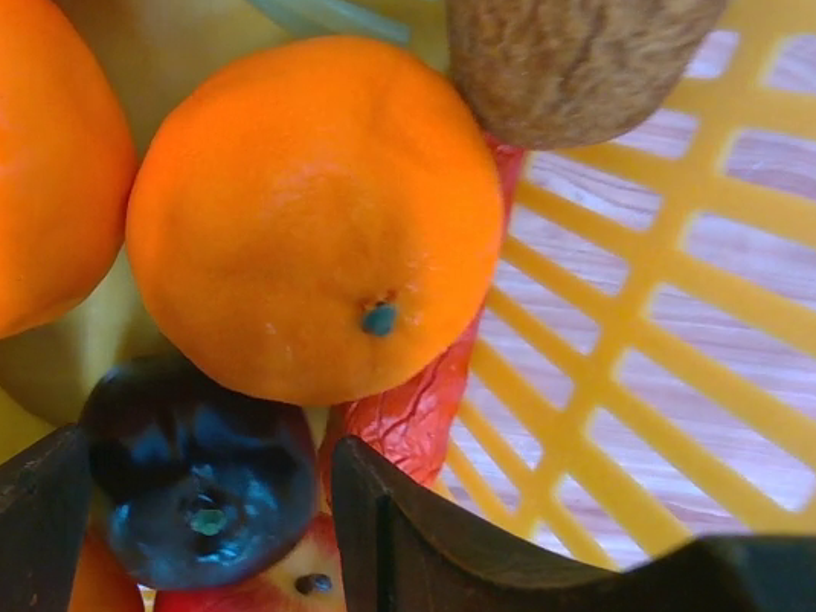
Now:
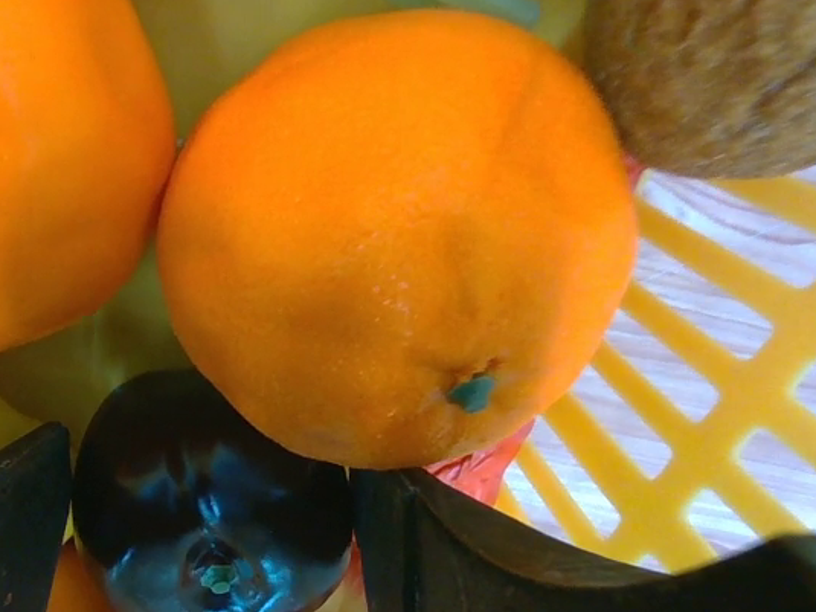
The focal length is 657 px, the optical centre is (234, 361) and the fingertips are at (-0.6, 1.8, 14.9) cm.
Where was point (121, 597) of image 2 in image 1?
[123, 547]
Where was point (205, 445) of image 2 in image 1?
[189, 407]
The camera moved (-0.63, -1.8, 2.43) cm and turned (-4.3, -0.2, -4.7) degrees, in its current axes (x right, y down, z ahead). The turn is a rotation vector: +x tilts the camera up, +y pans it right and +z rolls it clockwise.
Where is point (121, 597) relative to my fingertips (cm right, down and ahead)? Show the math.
Same point in image 1: (123, 547)
Lens distortion: small
Corrected for the turn = (123, 547) rotated by (4.3, 0.2, 4.7) degrees = (115, 485)
Disparity in y = 485 - 597 = -112 px
Pixels from centre = 485 - 361 = 124 px
Depth = (focal length * move down - pixels from centre * move ahead) / disparity = (657 * (-1.8) - 124 * 2.43) / (-112) = (-1182.6 - 301.32) / (-112) = -1483.92 / (-112) = 13.2 cm
Right of the camera = (x - centre x) * depth / focal length = (121 - 234) * 13.2 / 657 = -2.3 cm
Down from the camera = (y - centre y) * depth / focal length = (597 - 361) * 13.2 / 657 = 4.7 cm
From the fingertips = (right, down, depth) - fingertips = (-2.3, 4.7, 13.2) - (-0.6, 1.8, 14.9) = (-1.7, 2.9, -1.7) cm
Between the fingers? maybe
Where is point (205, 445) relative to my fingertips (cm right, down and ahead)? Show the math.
Same point in image 1: (189, 407)
Lens distortion: small
Corrected for the turn = (189, 407) rotated by (4.3, 0.2, 4.7) degrees = (190, 354)
Disparity in y = 354 - 445 = -91 px
Pixels from centre = 354 - 361 = -7 px
Depth = (focal length * move down - pixels from centre * move ahead) / disparity = (657 * (-1.8) - (-7) * 2.43) / (-91) = (-1182.6 - (-17.01)) / (-91) = -1165.59 / (-91) = 12.8 cm
Right of the camera = (x - centre x) * depth / focal length = (205 - 234) * 12.8 / 657 = -0.6 cm
Down from the camera = (y - centre y) * depth / focal length = (445 - 361) * 12.8 / 657 = 1.6 cm
From the fingertips = (right, down, depth) - fingertips = (-0.6, 1.6, 12.8) - (-0.6, 1.8, 14.9) = (0.0, -0.2, -2.1) cm
Between the fingers? no
